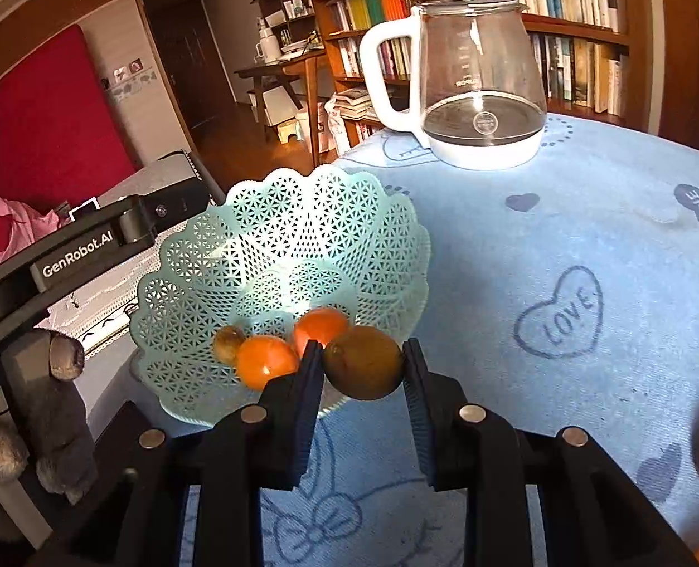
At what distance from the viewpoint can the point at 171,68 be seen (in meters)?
3.83

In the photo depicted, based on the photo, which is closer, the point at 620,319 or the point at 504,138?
the point at 620,319

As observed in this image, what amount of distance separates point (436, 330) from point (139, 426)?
221mm

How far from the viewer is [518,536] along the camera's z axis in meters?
0.04

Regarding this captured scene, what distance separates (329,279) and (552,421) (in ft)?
0.62

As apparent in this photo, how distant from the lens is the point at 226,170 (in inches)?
106.56

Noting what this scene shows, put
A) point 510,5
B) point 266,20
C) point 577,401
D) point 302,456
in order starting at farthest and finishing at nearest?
1. point 266,20
2. point 510,5
3. point 577,401
4. point 302,456

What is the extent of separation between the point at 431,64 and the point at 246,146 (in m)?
3.12

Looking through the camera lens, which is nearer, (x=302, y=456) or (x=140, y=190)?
(x=302, y=456)

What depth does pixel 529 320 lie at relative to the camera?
0.20 metres

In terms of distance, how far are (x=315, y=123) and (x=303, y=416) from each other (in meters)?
2.06

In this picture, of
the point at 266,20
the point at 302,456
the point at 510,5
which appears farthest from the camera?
the point at 266,20

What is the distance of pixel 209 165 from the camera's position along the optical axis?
2919 millimetres

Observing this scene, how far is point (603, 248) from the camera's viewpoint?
8.47 inches

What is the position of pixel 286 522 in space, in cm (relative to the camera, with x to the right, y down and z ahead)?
(-3.5, 13.1, 15.2)

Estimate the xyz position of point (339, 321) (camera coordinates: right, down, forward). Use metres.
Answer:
(-0.006, 0.022, 0.204)

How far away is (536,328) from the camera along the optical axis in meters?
0.20

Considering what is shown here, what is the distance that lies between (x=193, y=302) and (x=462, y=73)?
12.71 inches

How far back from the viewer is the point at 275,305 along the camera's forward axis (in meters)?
0.26

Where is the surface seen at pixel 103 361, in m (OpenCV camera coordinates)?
(-0.808, 0.269, 0.896)

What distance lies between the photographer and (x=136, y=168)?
298.2 cm

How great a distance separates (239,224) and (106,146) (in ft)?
10.88

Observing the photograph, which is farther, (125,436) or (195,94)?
(195,94)
